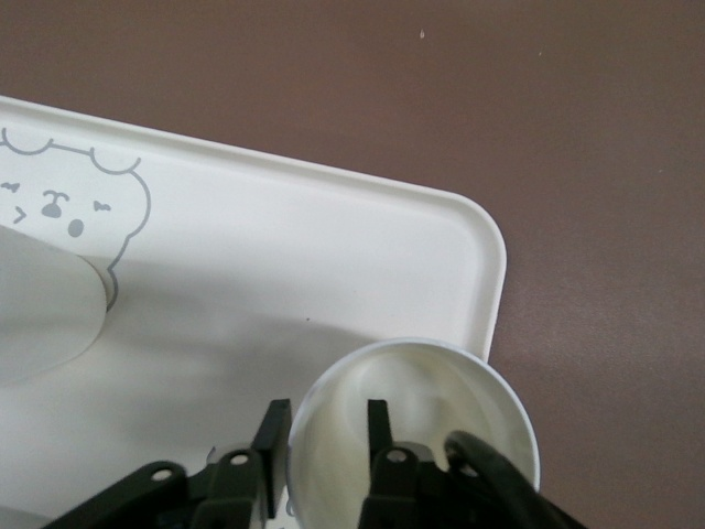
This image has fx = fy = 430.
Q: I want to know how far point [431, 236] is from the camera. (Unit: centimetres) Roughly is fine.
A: I'd estimate 22 cm.
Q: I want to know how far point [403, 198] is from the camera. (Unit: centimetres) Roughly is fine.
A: I'd estimate 22 cm.
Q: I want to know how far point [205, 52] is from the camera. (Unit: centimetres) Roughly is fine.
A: I'd estimate 23 cm.
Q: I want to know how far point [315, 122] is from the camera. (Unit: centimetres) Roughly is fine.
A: I'd estimate 23 cm.
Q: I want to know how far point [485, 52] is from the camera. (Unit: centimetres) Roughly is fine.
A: I'd estimate 23 cm.
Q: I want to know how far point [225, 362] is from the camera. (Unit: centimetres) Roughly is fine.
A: I'd estimate 21 cm.
